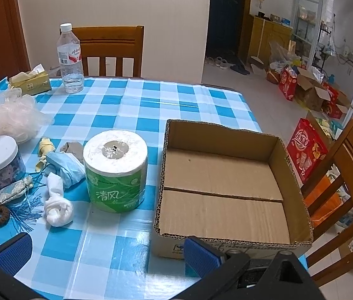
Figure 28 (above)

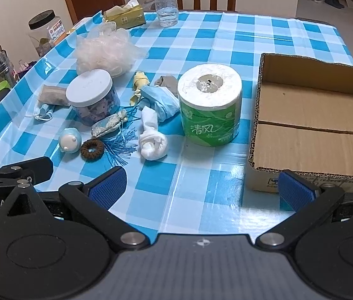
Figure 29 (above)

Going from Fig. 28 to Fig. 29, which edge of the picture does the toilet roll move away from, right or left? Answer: left
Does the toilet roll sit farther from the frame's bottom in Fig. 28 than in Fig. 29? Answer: no
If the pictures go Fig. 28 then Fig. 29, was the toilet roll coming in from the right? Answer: no
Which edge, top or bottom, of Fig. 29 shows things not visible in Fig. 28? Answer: bottom
